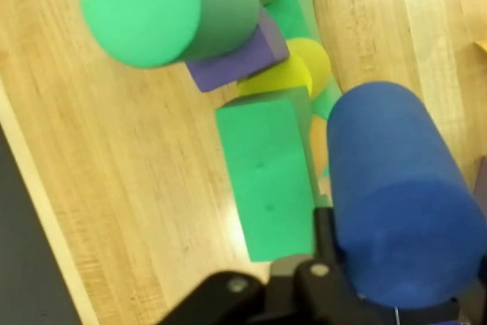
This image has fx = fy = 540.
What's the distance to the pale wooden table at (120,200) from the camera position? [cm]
48.5 cm.

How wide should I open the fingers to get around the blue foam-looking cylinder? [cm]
3.6 cm.

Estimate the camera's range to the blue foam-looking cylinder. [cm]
13.9 cm.

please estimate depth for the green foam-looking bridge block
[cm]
24.2 cm.

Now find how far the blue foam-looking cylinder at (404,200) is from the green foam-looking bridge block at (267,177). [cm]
11.2 cm.

